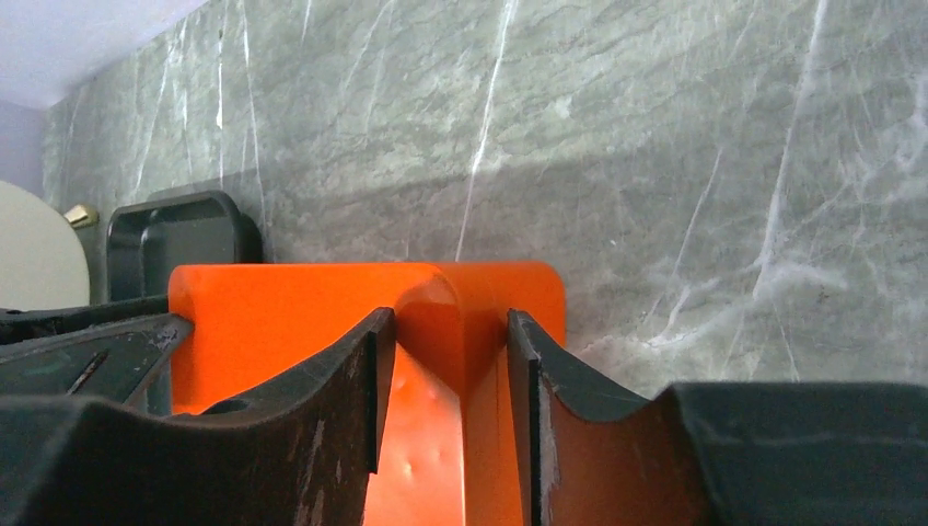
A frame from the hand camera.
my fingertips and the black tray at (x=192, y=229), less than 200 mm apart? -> no
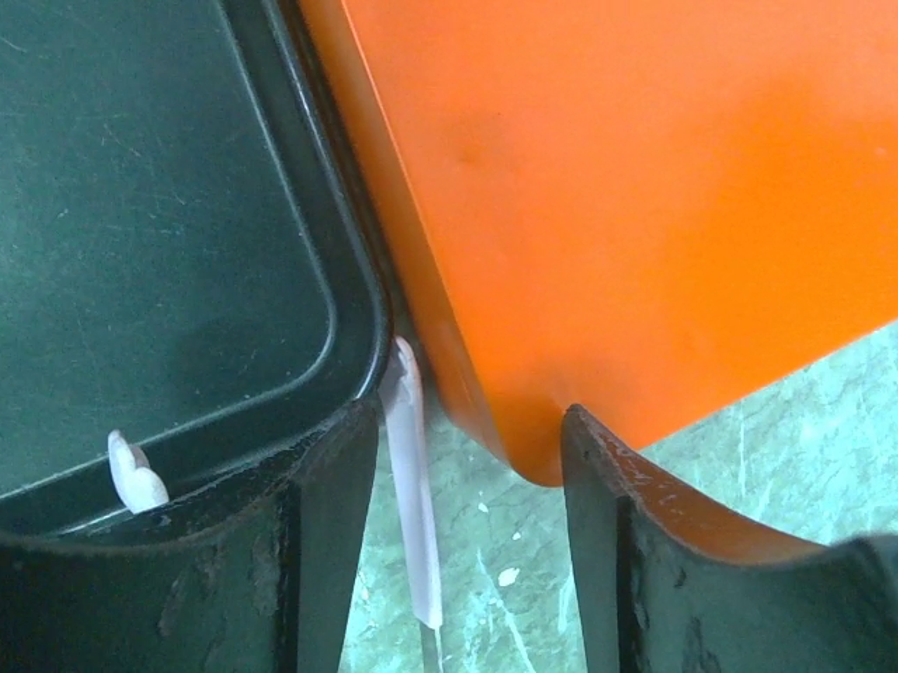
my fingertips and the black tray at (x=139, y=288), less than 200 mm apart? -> yes
